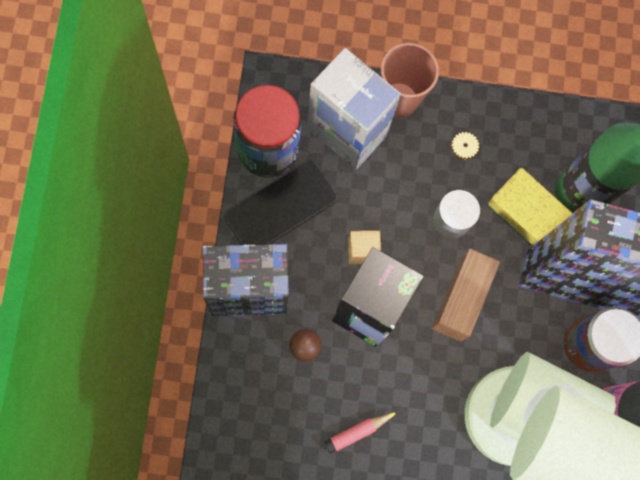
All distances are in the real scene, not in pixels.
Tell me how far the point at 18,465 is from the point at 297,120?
52.6 centimetres

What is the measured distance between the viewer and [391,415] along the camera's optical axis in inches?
48.92

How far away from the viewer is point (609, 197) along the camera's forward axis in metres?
1.22

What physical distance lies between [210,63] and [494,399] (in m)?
1.08

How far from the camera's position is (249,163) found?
1270mm

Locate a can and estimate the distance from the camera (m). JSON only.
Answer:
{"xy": [603, 340], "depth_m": 1.177}

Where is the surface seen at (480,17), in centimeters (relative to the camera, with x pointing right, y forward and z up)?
(35.3, 206.6, 49.0)

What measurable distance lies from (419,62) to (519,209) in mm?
243

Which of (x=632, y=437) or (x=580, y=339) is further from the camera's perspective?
(x=580, y=339)

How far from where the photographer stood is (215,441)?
1.24m

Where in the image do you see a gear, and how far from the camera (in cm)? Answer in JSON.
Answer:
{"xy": [463, 150], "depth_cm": 133.0}

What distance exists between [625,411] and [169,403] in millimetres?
1011

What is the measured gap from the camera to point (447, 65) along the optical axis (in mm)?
2037

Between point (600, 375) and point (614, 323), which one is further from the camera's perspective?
point (600, 375)

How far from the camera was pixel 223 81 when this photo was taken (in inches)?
78.97

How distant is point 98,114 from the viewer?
110.4 cm

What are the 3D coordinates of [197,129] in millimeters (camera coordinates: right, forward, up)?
(-258, 1980, 233)

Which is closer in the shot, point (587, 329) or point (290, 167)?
point (587, 329)

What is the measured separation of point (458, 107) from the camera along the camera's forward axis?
1353 millimetres
